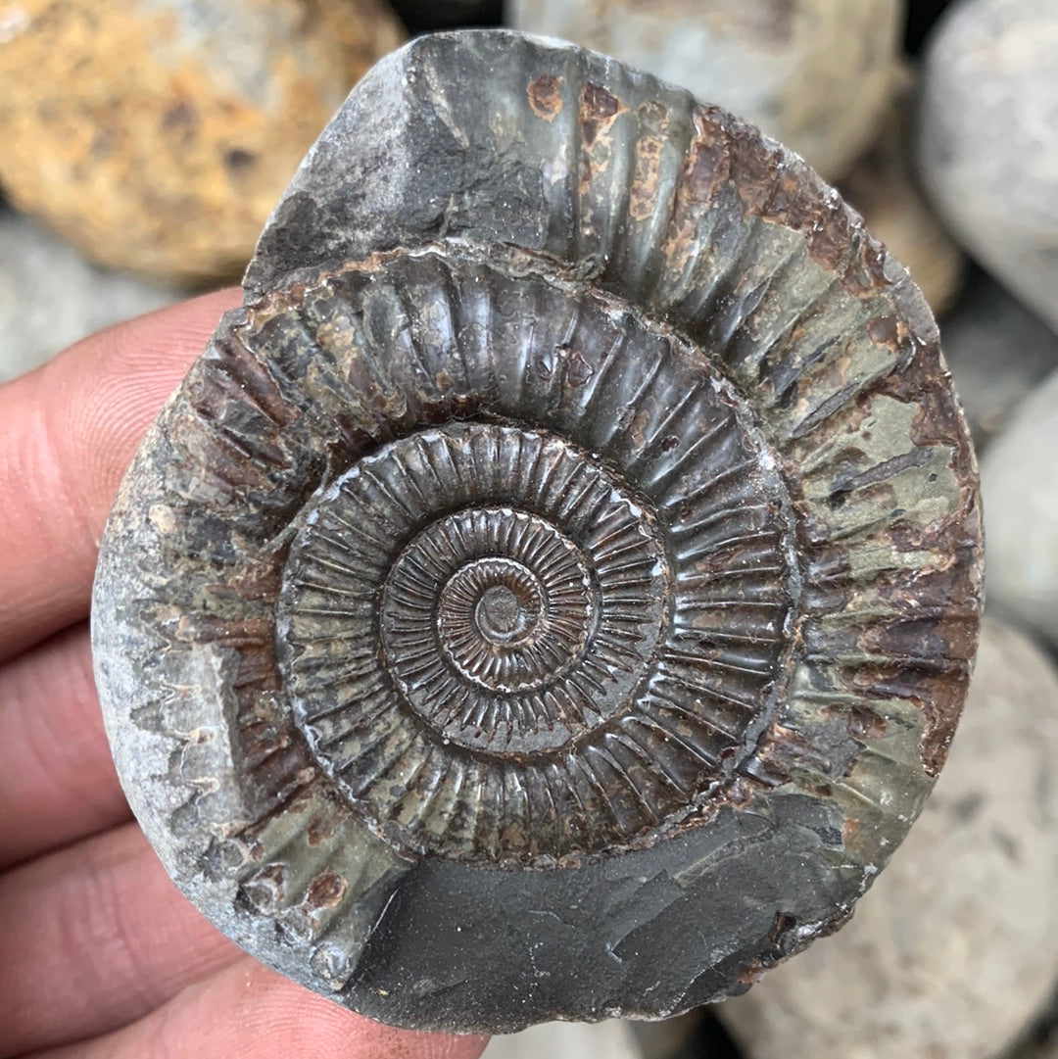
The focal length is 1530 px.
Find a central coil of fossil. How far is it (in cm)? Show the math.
Position in the image: (535, 577)
Endpoints: (526, 861), (548, 268)
Span in pixels = √((548 − 526)² + (861 − 268)²) = 593 px
Real span ≈ 4.8 cm
Distance = focal length × real span ÷ span in pixels = 1530 × 4.8 ÷ 593 = 12.4 cm
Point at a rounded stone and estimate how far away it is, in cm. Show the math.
Position in the image: (546, 557)
Endpoints: (442, 1024), (642, 75)
Span in pixels = √((642 − 442)² + (1024 − 75)²) = 970 px
Real span ≈ 7.9 cm
Distance = focal length × real span ÷ span in pixels = 1530 × 7.9 ÷ 970 = 12.5 cm
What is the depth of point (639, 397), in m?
0.12
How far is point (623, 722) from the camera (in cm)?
12.5
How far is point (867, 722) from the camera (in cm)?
12.5
